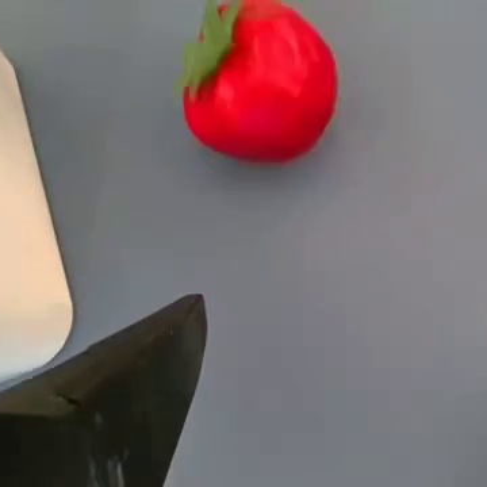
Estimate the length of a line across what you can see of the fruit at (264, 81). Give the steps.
Physical size ≈ 6.5 cm
Edges: (180, 81), (337, 81)
Apparent size = 337 - 180 = 157 px
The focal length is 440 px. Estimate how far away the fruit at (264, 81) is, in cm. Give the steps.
Distance = focal length * physical size / apparent size = 440 * 6.5 / 157 = 18.2 cm
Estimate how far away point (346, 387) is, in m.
0.196
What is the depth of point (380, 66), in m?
0.234
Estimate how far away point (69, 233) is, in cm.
21.6
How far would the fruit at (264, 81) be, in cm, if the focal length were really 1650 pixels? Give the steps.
Distance = focal length * physical size / apparent size = 1650 * 6.5 / 157 = 68.3 cm
